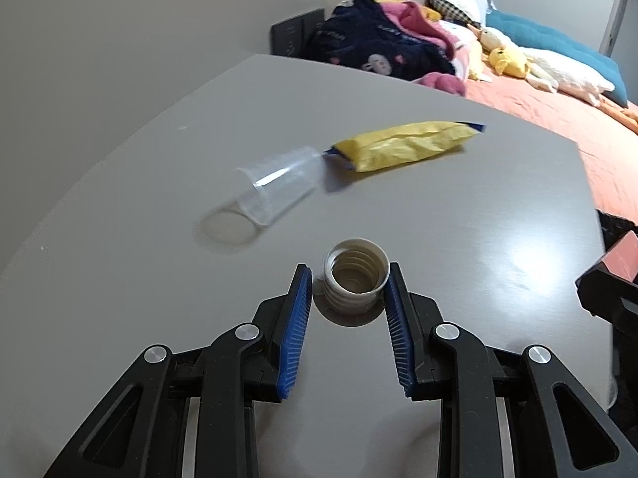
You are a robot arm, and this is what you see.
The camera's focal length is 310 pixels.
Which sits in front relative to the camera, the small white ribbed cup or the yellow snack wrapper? the small white ribbed cup
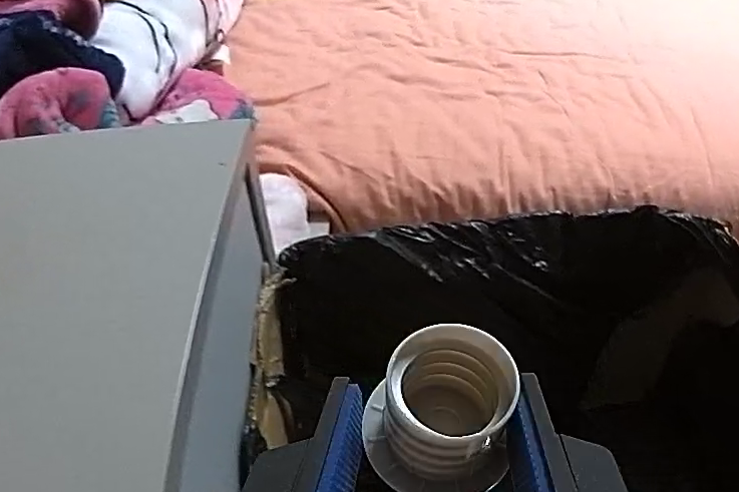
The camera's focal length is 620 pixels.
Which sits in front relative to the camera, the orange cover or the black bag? the black bag
